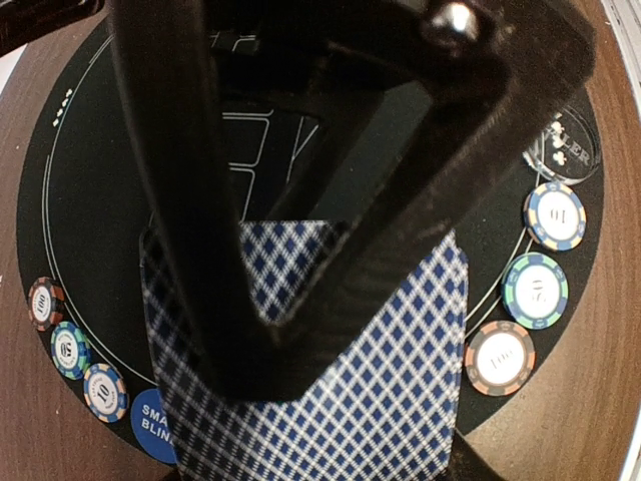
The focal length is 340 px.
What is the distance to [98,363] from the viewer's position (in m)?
0.183

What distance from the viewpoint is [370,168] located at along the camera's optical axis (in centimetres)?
18.1

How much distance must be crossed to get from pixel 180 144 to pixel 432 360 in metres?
0.057

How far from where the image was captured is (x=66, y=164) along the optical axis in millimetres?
216

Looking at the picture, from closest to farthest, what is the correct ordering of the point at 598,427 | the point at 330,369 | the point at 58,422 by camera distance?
the point at 330,369
the point at 598,427
the point at 58,422

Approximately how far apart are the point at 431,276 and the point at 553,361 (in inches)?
6.00

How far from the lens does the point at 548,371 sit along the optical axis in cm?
15.4

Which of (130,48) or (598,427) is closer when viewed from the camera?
(130,48)

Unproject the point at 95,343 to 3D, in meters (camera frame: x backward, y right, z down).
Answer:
(-0.186, -0.159, 0.063)

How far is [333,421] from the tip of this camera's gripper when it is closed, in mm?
39

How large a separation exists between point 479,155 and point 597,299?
18.6cm

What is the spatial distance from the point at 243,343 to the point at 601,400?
216 millimetres

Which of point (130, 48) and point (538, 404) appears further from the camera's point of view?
point (538, 404)

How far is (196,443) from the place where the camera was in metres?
0.057

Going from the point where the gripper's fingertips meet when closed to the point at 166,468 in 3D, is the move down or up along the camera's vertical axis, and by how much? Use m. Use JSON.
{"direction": "down", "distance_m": 0.087}

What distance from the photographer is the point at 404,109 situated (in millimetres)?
184

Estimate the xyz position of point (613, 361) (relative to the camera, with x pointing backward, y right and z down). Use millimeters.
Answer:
(-148, 174, 67)

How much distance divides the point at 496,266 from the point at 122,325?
0.226 m

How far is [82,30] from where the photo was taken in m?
0.257

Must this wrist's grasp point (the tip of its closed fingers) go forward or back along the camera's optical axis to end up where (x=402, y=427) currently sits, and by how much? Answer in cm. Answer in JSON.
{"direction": "back", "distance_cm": 3.2}

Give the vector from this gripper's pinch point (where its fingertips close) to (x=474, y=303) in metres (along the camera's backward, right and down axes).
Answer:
(-0.071, 0.074, -0.026)

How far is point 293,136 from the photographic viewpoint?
0.629 feet

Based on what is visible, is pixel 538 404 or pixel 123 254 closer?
pixel 538 404

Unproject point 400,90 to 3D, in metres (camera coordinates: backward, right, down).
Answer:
(-0.185, 0.042, -0.096)

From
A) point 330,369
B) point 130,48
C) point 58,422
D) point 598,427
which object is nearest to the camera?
point 130,48

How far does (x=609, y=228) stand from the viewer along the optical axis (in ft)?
0.530

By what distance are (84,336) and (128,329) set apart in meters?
0.043
